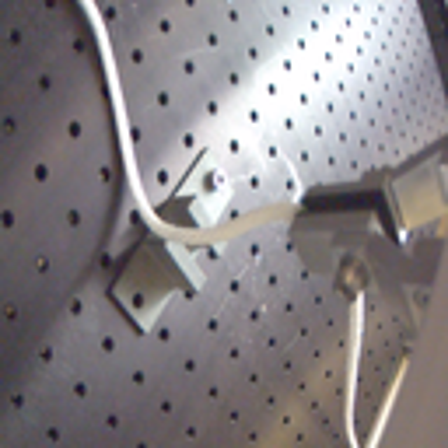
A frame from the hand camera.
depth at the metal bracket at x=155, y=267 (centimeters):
20.8
